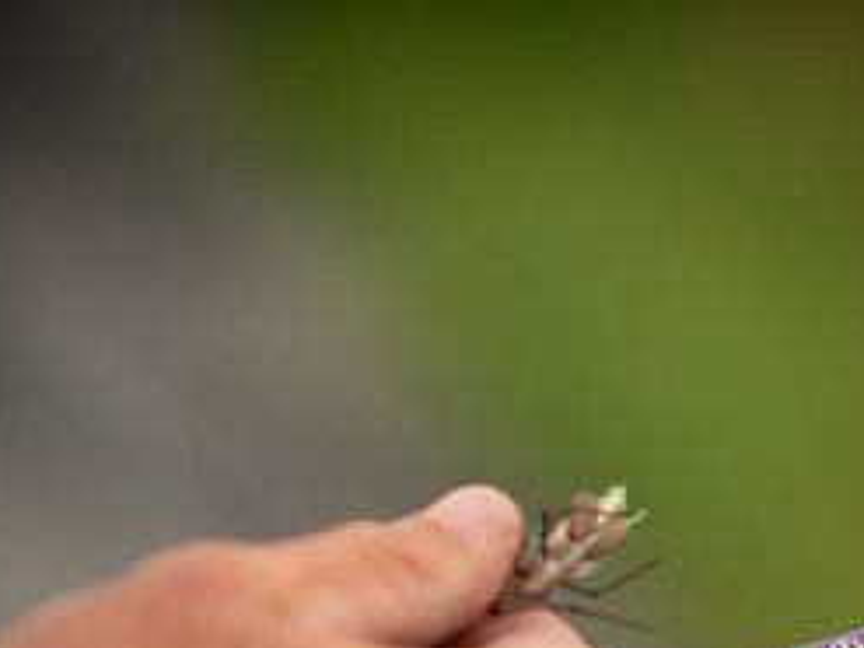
[request] From the camera, how far is the dry fly with hackle near column 575, row 555?
[reply] Approx. 347 millimeters
